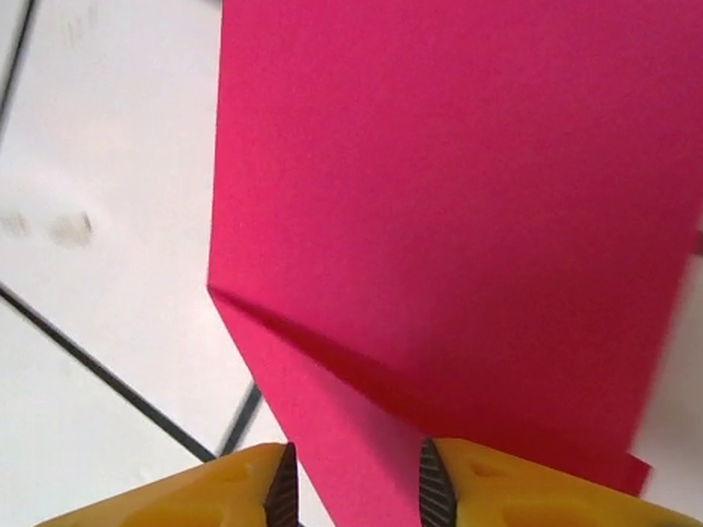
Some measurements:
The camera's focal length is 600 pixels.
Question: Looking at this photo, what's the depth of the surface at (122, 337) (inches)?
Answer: 6.0 inches

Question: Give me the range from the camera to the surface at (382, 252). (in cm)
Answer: 10.5 centimeters

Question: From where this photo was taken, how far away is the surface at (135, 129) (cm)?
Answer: 14.1 centimeters

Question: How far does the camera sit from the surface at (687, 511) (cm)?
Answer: 10.8 centimeters

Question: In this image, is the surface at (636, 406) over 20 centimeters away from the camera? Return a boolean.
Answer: false

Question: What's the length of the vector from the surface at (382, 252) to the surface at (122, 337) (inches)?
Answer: 3.3 inches

